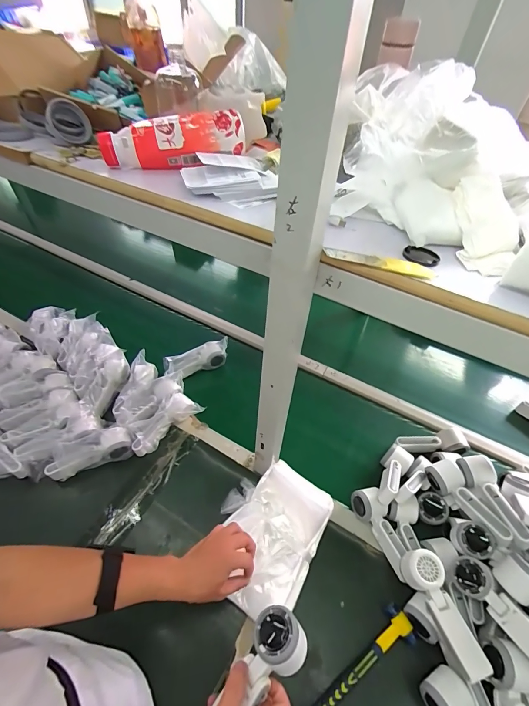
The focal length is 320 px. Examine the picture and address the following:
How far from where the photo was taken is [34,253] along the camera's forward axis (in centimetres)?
131.6

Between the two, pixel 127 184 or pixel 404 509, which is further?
pixel 404 509

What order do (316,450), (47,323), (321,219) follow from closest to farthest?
(321,219) → (316,450) → (47,323)

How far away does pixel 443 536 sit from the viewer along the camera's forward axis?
24.42 inches

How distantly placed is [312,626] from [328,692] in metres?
0.083

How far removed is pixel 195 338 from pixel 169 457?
1.317 feet

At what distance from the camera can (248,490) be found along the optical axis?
65.6 cm

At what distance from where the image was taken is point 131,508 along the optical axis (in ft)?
2.179

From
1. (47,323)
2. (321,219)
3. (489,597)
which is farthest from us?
(47,323)

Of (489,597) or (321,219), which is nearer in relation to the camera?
(321,219)

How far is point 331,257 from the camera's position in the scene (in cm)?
33.8

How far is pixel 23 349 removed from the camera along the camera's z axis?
2.767ft

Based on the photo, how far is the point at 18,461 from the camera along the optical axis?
669mm

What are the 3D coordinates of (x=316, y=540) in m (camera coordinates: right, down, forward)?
(0.097, 0.351, 0.604)

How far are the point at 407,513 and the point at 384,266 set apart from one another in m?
0.544

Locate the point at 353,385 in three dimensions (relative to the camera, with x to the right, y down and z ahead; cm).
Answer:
(25.8, 9.3, 92.8)

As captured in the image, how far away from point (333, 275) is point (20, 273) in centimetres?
144.4

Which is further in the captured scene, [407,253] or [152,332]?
[152,332]

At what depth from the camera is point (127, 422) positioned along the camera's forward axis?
2.387 ft

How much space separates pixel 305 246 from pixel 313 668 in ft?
2.124

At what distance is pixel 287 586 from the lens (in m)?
0.550

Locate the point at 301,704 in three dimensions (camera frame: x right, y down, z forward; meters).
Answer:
(0.056, 0.530, 0.486)

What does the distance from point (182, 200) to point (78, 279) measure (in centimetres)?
103.3
